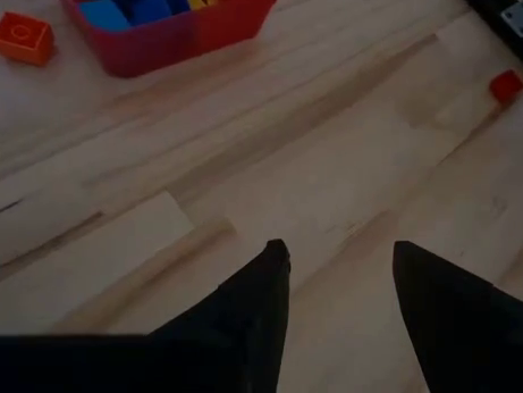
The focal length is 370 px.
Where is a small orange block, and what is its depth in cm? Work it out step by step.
Position in the image: (22, 36)
Edge pixels: (18, 59), (29, 17)
Apparent size = √((29 - 18)² + (59 - 17)²) = 43 px
Real size ≈ 3.6 cm
Distance from the camera = focal length · real size / apparent size = 370 · 3.6 / 43 = 31.0 cm
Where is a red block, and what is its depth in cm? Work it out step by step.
Position in the image: (506, 84)
Edge pixels: (496, 76), (515, 95)
Apparent size = √((515 - 496)² + (95 - 76)²) = 27 px
Real size ≈ 3.7 cm
Distance from the camera = focal length · real size / apparent size = 370 · 3.7 / 27 = 50.7 cm
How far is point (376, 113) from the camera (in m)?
0.424
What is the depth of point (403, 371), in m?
0.323
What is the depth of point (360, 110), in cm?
41.8
